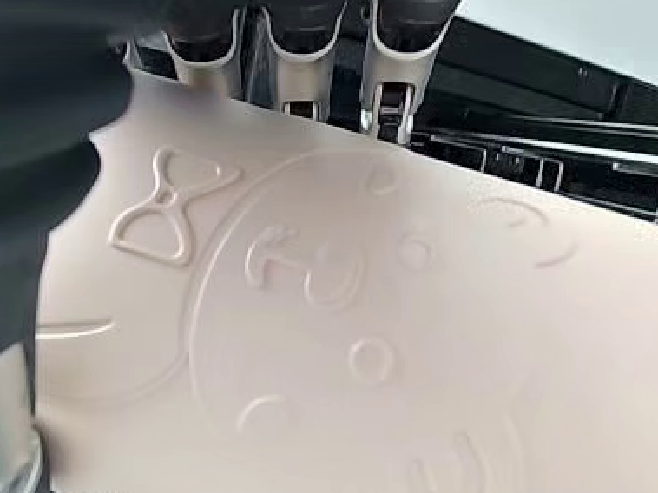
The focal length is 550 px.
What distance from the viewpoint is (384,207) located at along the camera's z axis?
11.4 cm

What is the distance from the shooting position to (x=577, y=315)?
10.8 cm

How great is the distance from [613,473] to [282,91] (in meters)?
0.114

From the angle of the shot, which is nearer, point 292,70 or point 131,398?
point 131,398

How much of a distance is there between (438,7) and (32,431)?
0.105 m

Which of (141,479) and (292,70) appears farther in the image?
(292,70)

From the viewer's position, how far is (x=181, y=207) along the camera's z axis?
111mm

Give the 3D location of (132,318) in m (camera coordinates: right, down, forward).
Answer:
(-0.038, 0.014, 0.104)

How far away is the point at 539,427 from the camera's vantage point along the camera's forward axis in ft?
0.333

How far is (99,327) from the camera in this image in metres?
0.103

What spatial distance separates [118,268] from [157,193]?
0.057ft

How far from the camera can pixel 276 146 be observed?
117mm

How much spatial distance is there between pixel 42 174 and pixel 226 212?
0.057 meters

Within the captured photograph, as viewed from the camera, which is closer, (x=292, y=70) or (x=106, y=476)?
(x=106, y=476)

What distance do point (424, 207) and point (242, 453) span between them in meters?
0.059

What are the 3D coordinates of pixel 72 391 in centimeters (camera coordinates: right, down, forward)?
(-4.8, 2.7, 10.0)

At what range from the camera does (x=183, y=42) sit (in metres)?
0.116

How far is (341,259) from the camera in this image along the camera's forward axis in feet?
0.360

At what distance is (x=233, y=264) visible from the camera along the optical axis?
0.355ft

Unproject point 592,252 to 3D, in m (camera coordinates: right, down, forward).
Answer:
(0.050, 0.001, 0.112)

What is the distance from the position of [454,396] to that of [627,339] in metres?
0.033
